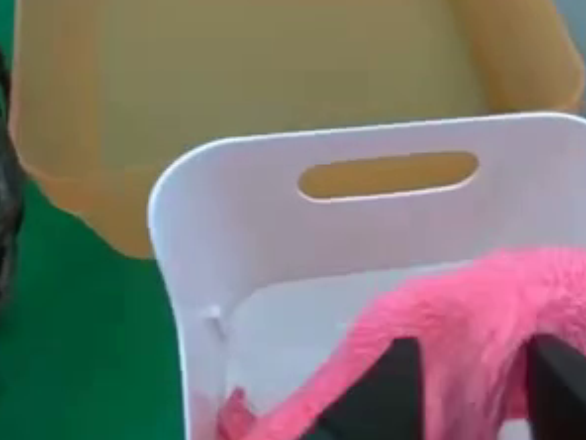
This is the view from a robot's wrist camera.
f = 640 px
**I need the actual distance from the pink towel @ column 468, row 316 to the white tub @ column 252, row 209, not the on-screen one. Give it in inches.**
Going straight from the pink towel @ column 468, row 316 to the white tub @ column 252, row 209 covers 4.3 inches.

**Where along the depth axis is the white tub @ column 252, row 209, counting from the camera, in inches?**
Judging by eye, the white tub @ column 252, row 209 is 8.2 inches from the camera.

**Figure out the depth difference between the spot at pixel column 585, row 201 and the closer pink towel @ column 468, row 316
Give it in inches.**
The extra depth of the spot at pixel column 585, row 201 over the pink towel @ column 468, row 316 is 3.5 inches.

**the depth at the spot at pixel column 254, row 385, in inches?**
Judging by eye, the spot at pixel column 254, row 385 is 8.8 inches from the camera.

